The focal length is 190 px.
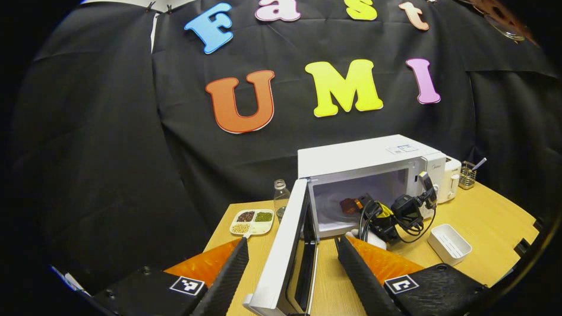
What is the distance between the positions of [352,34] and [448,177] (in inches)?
32.76

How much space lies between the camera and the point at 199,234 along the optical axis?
819 millimetres

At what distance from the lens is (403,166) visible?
39.3 centimetres

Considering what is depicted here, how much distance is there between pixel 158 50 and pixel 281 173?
949 millimetres

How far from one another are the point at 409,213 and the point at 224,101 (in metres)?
0.79

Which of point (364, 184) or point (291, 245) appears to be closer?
point (291, 245)

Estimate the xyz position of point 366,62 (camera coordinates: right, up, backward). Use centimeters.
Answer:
(39.9, 52.1, -73.3)

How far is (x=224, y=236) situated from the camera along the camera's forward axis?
566 millimetres

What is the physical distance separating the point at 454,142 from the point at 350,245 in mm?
1151

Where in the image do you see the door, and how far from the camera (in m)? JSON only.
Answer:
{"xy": [290, 259], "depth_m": 0.186}

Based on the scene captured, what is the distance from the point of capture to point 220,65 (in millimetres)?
729

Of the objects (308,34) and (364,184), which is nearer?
(364,184)

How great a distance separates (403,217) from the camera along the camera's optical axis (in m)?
0.32

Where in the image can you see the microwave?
(370, 179)

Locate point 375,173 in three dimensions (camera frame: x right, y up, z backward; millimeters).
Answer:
(218, -40, -398)

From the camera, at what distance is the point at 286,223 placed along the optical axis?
0.851 feet

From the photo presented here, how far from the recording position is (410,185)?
409mm

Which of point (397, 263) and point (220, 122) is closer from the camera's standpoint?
point (397, 263)

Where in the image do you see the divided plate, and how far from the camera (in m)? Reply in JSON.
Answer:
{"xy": [252, 223], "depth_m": 0.609}

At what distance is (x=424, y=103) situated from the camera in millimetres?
726
